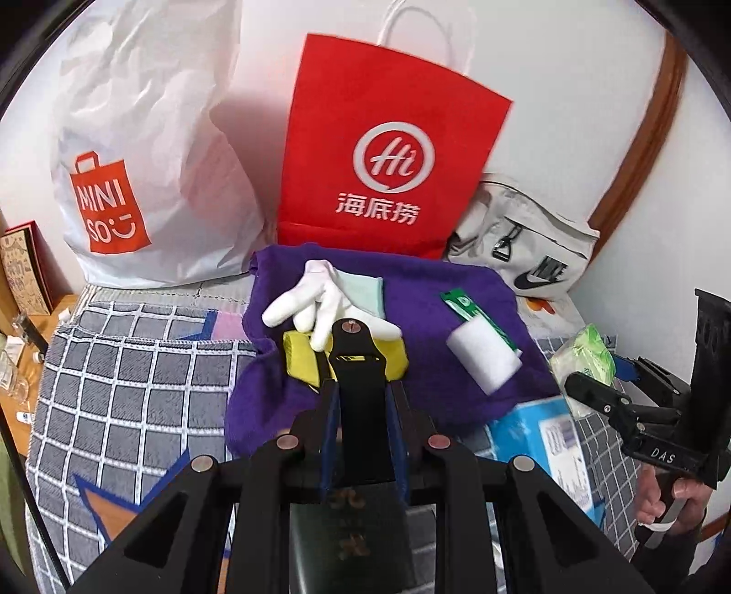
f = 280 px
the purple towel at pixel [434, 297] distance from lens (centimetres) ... 36.7
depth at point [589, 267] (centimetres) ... 56.6
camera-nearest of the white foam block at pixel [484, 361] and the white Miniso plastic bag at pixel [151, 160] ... white Miniso plastic bag
